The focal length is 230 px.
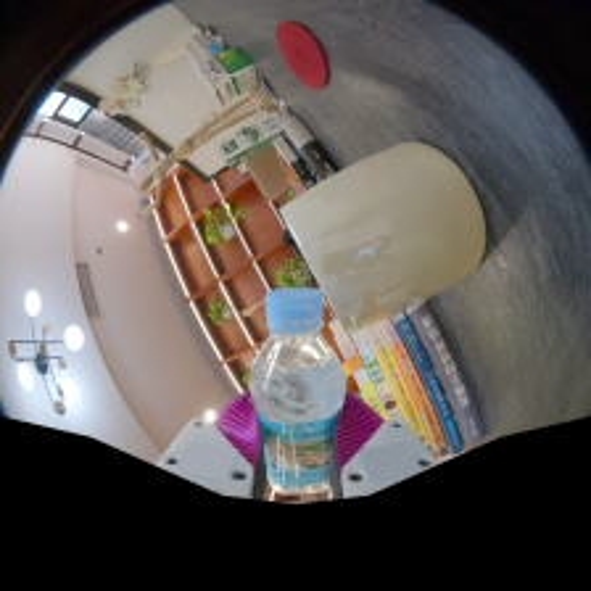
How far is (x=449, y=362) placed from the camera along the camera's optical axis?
0.173 metres

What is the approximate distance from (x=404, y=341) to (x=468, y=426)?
12.3 cm

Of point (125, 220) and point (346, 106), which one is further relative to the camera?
point (125, 220)

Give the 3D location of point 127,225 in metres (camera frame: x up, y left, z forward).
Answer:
(0.784, 1.930, 2.007)

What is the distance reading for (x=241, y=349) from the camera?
8.180ft

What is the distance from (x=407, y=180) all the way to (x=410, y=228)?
0.020 m

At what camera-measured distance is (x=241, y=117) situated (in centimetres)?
32.7

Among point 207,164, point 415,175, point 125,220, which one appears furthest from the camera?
point 125,220

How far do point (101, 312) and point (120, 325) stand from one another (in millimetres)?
215

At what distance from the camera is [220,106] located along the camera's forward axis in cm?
71.9

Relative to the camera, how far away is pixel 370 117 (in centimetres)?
11.3

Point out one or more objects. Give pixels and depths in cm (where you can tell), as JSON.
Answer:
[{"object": "blue cap", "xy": [296, 315]}, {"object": "red disc", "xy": [304, 51]}, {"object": "bottle", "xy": [299, 397]}, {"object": "cream cup", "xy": [386, 233], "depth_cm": 8.3}]

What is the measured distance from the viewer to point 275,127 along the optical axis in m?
0.317

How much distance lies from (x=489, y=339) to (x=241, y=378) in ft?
8.759

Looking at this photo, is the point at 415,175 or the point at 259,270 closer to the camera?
the point at 415,175

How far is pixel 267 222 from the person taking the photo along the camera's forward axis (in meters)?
2.363

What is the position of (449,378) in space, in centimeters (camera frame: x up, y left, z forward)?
(-8.0, -14.5, 17.1)

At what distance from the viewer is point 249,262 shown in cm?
225.6
